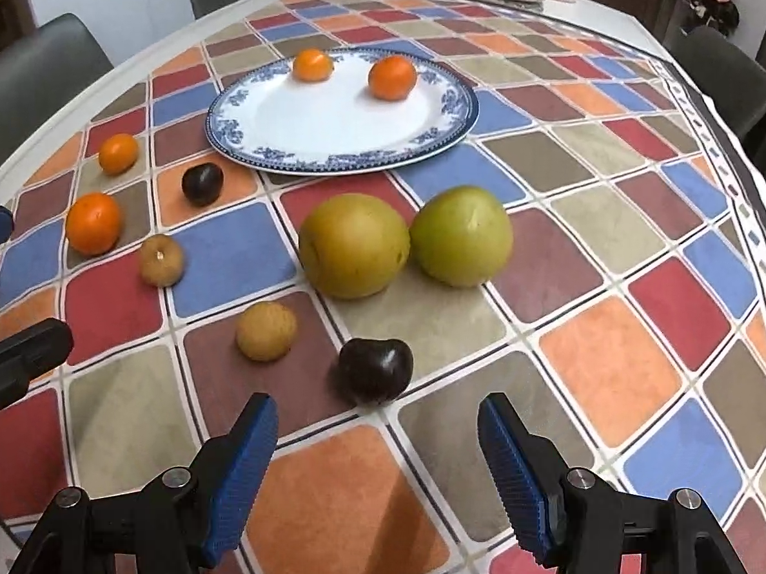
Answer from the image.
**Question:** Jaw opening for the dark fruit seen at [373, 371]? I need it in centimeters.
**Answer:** Roughly 3.0 centimeters.

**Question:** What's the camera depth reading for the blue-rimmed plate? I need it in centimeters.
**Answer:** About 28.6 centimeters from the camera.

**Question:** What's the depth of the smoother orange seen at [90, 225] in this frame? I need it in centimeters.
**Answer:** It's roughly 19.2 centimeters from the lens.

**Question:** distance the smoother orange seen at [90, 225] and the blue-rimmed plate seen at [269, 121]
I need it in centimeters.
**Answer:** Around 16.0 centimeters, point to point.

